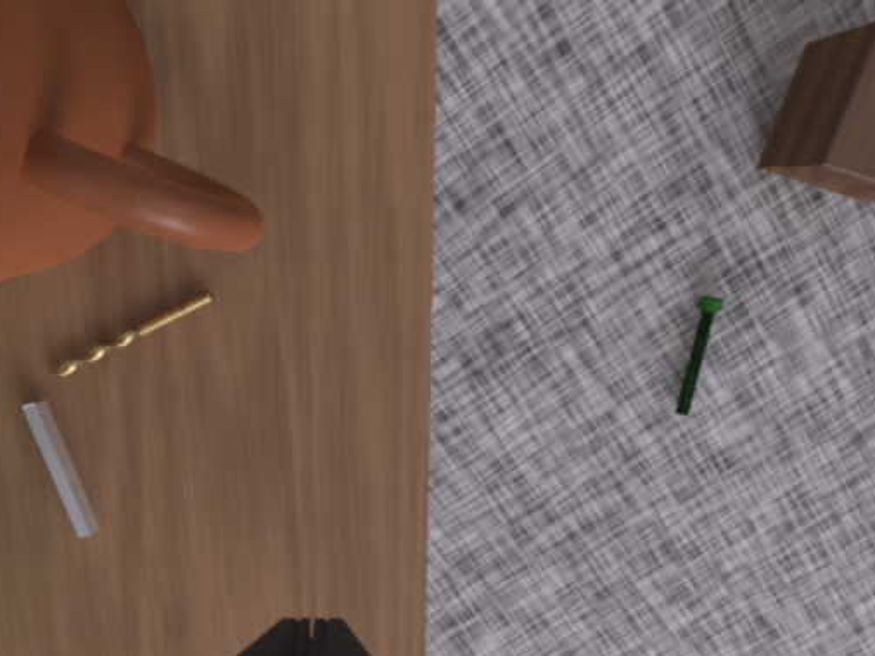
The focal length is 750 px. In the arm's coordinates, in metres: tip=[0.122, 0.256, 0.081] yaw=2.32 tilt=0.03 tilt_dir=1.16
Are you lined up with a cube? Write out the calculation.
Cube: at (865, 116)
Going straight down, the gripper lands at: (338, 428)
Error right in the image ~ 0.117 m
Error up in the image ~ 0.082 m
Image right, in the arm's axes = (cos(yaw), sin(yaw)) = (cos(2.32), sin(2.32)) = (-0.681, 0.732)
Image up, in the arm's axes = (-sin(yaw), cos(yaw)) = (-0.732, -0.681)
Move = error right * image right + error up * image up = 0.117 * (-0.681, 0.732) + 0.082 * (-0.732, -0.681) = (-0.140, 0.030) m
Goal = tip + move = (0.122, 0.256) + (-0.140, 0.030) = (-0.018, 0.286) m
Length of the move = sqrt((-0.140)**2 + 0.030**2) = 0.143 m
Lined up (within 0.02 m)? 0.143 >= 0.02, so no
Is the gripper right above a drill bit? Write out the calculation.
Drill bit: at (139, 329)
Going straight down, the gripper lands at: (338, 428)
Error right in the image ~ -0.053 m
Error up in the image ~ 0.029 m
Image right, in the arm's axes = (cos(yaw), sin(yaw)) = (cos(2.32), sin(2.32)) = (-0.681, 0.732)
Image up, in the arm's axes = (-sin(yaw), cos(yaw)) = (-0.732, -0.681)
Move = error right * image right + error up * image up = -0.053 * (-0.681, 0.732) + 0.029 * (-0.732, -0.681) = (0.015, -0.059) m
Goal = tip + move = (0.122, 0.256) + (0.015, -0.059) = (0.137, 0.197) m
Length of the move = sqrt(0.015**2 + (-0.059)**2) = 0.061 m
Lined up (within 0.02 m)? 0.061 >= 0.02, so no
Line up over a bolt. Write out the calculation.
Bolt: at (697, 352)
Going straight down, the gripper lands at: (338, 428)
Error right in the image ~ 0.099 m
Error up in the image ~ 0.024 m
Image right, in the arm's axes = (cos(yaw), sin(yaw)) = (cos(2.32), sin(2.32)) = (-0.681, 0.732)
Image up, in the arm's axes = (-sin(yaw), cos(yaw)) = (-0.732, -0.681)
Move = error right * image right + error up * image up = 0.099 * (-0.681, 0.732) + 0.024 * (-0.732, -0.681) = (-0.085, 0.056) m
Goal = tip + move = (0.122, 0.256) + (-0.085, 0.056) = (0.037, 0.312) m
Length of the move = sqrt((-0.085)**2 + 0.056**2) = 0.102 m
Lined up before moving (within 0.02 m)? 0.102 >= 0.02, so no
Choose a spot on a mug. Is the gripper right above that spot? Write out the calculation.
Mug: at (14, 147)
Going straight down, the gripper lands at: (338, 428)
Error right in the image ~ -0.046 m
Error up in the image ~ 0.072 m
Image right, in the arm's axes = (cos(yaw), sin(yaw)) = (cos(2.32), sin(2.32)) = (-0.681, 0.732)
Image up, in the arm's axes = (-sin(yaw), cos(yaw)) = (-0.732, -0.681)
Move = error right * image right + error up * image up = -0.046 * (-0.681, 0.732) + 0.072 * (-0.732, -0.681) = (-0.021, -0.083) m
Goal = tip + move = (0.122, 0.256) + (-0.021, -0.083) = (0.101, 0.173) m
Length of the move = sqrt((-0.021)**2 + (-0.083)**2) = 0.086 m
Lined up (within 0.02 m)? 0.086 >= 0.02, so no
